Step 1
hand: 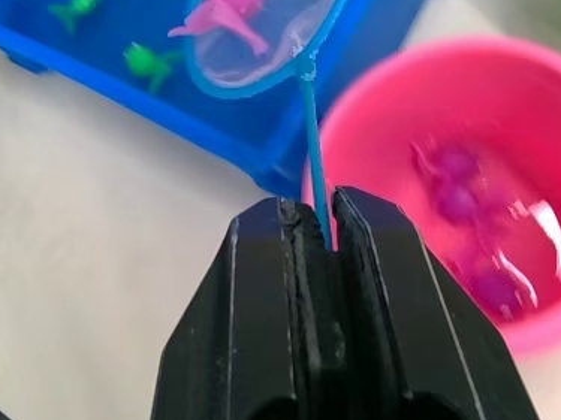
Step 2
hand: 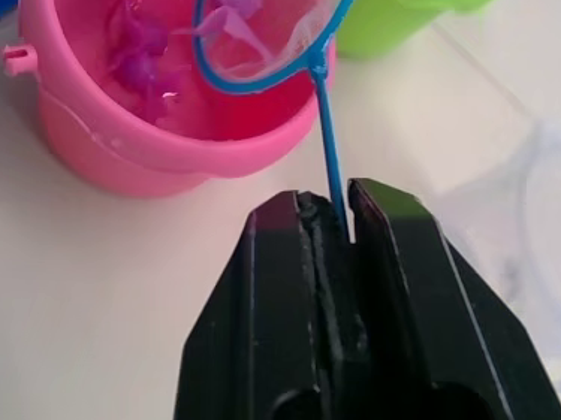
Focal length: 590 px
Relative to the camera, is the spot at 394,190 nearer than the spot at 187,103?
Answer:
Yep
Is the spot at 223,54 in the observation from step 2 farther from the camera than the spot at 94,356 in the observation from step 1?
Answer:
Nope
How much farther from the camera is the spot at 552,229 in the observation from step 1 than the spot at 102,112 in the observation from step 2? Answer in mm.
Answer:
50 millimetres
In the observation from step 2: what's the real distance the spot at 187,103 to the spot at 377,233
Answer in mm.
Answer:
227 millimetres
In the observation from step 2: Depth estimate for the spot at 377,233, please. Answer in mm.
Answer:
72 millimetres
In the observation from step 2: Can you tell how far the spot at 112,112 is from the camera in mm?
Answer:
198 millimetres
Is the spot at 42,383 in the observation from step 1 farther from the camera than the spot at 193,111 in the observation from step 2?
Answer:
Yep
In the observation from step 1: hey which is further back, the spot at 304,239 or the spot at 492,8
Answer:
The spot at 492,8
